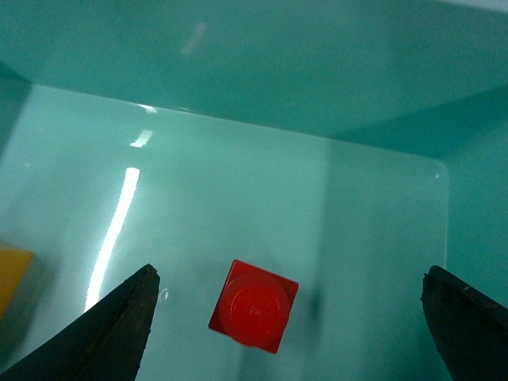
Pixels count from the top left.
TCP vertical move in camera frame for the yellow brick: Down.
the red block left/right of gripper: Left.
the yellow brick L/R of the gripper: Left.
forward gap from the fingertips along the tool axis to the red block: 0.7 cm.
wrist-cam vertical offset from the gripper's centerline to the red block: 2.4 cm down.
